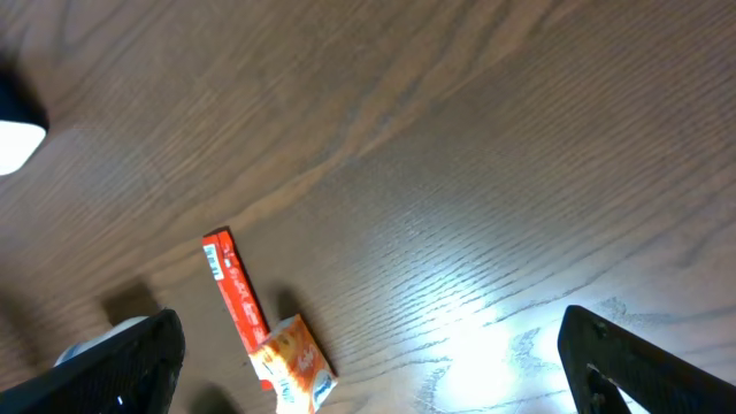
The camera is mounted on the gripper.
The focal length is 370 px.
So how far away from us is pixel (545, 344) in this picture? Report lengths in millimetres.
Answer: The depth is 279 millimetres.
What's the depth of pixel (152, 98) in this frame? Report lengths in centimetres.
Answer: Estimated at 33.1 centimetres.
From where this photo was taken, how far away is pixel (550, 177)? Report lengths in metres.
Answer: Somewhere near 0.253 metres.
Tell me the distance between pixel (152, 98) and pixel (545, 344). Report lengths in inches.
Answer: Looks like 15.2 inches.
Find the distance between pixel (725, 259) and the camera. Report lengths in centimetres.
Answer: Roughly 23.4 centimetres.
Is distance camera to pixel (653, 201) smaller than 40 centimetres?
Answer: Yes.
